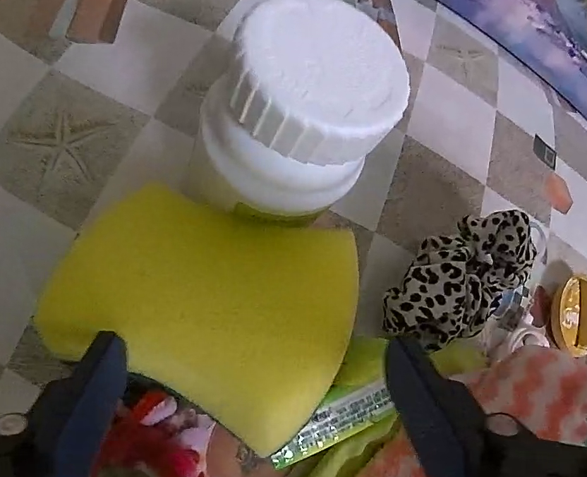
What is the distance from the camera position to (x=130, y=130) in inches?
7.57

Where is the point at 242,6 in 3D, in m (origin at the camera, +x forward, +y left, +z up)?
(0.236, 0.029, 0.141)

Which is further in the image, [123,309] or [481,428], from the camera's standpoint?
[123,309]

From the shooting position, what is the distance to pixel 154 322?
126 mm

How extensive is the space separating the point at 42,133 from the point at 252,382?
0.151 m

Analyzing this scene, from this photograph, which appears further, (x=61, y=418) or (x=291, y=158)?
(x=291, y=158)

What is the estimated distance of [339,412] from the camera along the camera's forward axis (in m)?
0.138

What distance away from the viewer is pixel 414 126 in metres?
0.248

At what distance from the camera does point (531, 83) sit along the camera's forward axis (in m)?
0.307

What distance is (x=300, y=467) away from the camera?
0.173 meters

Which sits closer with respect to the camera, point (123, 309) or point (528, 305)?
point (123, 309)

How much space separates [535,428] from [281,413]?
0.343 feet

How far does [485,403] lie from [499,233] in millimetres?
80

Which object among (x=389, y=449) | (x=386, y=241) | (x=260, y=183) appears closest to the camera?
(x=260, y=183)

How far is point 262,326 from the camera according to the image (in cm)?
13.0

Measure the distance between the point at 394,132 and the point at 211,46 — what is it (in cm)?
11.4

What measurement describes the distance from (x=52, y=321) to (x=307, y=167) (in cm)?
9.6

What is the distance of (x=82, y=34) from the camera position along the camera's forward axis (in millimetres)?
195

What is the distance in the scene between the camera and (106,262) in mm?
134

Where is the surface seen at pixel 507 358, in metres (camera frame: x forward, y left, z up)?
(0.171, -0.096, -0.053)

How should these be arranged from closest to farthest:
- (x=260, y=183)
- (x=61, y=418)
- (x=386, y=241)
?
1. (x=61, y=418)
2. (x=260, y=183)
3. (x=386, y=241)

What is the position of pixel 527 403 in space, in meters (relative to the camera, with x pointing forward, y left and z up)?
(0.147, -0.095, -0.066)

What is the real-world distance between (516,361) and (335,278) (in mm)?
95
